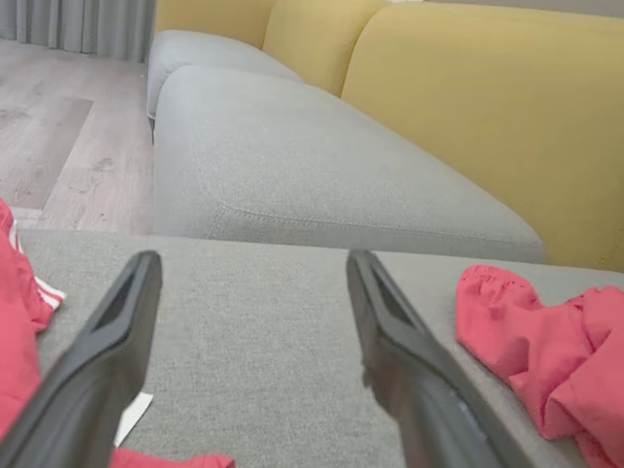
the depth at point column 266, row 456? Answer: 0.210 m
If I'm looking through this camera, how far away is point column 400, row 186? Answer: 0.728 m
Tell me the distance from the viewpoint to point column 26, row 117. Answer: 1.644 m
Depth reading at point column 521, row 23? Answer: 0.976 m
Which is the more faraway one, point column 192, row 153 or point column 284, row 205? Answer: point column 192, row 153
